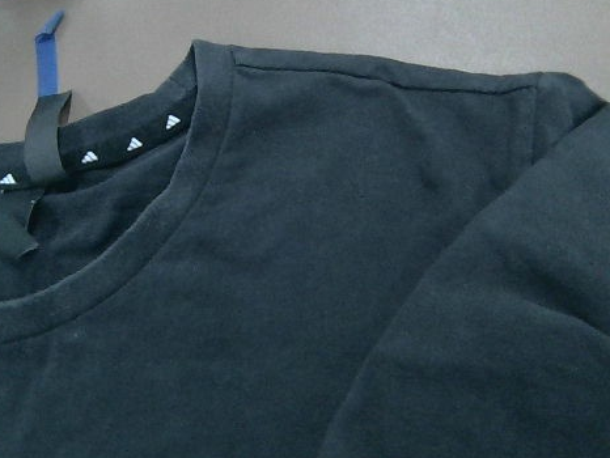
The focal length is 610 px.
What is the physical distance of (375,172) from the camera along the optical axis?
241mm

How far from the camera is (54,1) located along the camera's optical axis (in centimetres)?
29.6

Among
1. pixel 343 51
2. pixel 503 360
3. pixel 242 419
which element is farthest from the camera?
pixel 343 51

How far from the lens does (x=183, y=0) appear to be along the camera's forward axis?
290mm

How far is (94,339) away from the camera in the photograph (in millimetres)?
226

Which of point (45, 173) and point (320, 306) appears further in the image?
point (45, 173)

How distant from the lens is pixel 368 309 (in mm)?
220

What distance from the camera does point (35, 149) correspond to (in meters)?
0.248

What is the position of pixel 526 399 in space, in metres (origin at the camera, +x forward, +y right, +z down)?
(0.186, 0.067, 0.052)

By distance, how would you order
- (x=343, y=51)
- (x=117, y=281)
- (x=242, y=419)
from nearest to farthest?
(x=242, y=419), (x=117, y=281), (x=343, y=51)

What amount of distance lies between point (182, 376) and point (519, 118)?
0.160 m

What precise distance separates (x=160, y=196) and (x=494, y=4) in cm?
16.7

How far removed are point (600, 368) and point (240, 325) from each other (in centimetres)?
11.9

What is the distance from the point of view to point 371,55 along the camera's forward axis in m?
0.259

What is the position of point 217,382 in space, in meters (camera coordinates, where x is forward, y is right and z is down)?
(0.217, -0.032, 0.056)

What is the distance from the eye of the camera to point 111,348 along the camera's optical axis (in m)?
0.224

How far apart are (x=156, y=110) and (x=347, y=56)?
85 millimetres

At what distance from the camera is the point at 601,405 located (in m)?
0.180

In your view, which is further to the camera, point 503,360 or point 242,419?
point 242,419

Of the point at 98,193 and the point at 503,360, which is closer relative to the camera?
the point at 503,360

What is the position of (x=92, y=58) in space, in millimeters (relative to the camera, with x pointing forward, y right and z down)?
(283, -100, -81)

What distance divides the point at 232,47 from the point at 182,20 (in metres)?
0.042

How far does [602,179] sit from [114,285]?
0.182m
